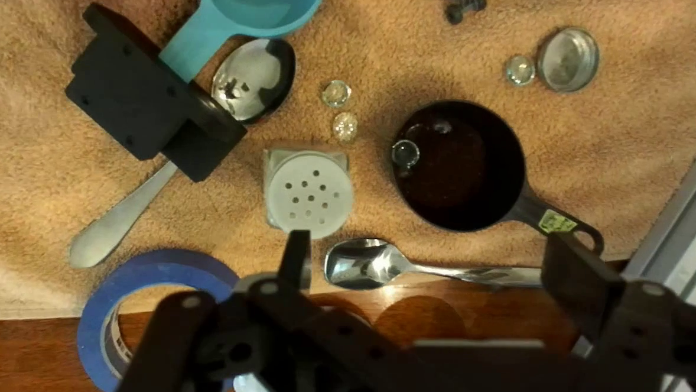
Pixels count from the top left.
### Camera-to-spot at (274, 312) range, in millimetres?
104

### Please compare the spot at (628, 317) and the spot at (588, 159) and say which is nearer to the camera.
spot at (628, 317)

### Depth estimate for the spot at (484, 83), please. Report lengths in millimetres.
309

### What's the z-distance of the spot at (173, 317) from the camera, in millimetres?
100

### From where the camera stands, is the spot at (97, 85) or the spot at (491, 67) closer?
spot at (97, 85)

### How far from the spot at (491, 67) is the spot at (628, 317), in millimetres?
247

